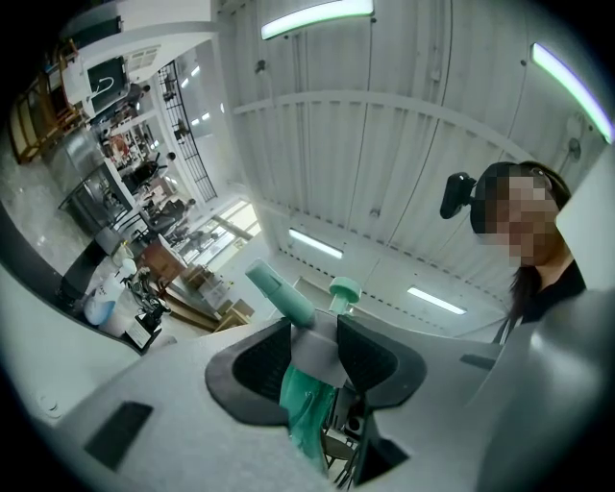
Depth of the point at [325, 181] from the viewer? No need to be exact. ~2.1 m
I'm checking: the point at [427, 233] further than 1 m from the camera? yes
Is the point at [314, 110] more than 0.9 m from where the picture was taken? yes
How much farther than the point at [270, 141] is the point at [257, 158] from the camera? No need to be exact. ~0.4 m
How much extra depth does the point at [192, 272] have over the point at [445, 227]? No need to be exact. ~1.6 m
how far is the point at [325, 181] from the point at [192, 272] in real life
No need to be exact. ~3.8 m
